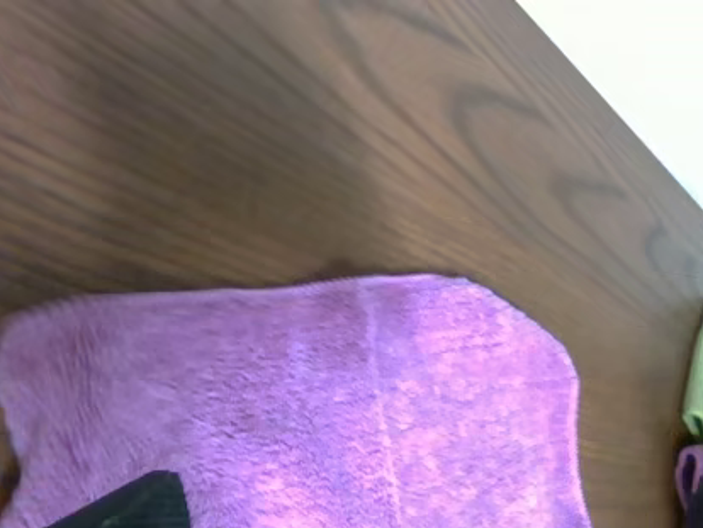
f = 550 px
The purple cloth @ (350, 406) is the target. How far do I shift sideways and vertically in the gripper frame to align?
Aligning the claw with the purple cloth @ (350, 406) in the end effector's frame takes 3.3 centimeters left and 6.5 centimeters down.
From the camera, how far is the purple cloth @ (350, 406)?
The purple cloth @ (350, 406) sits about 22.7 centimeters away.
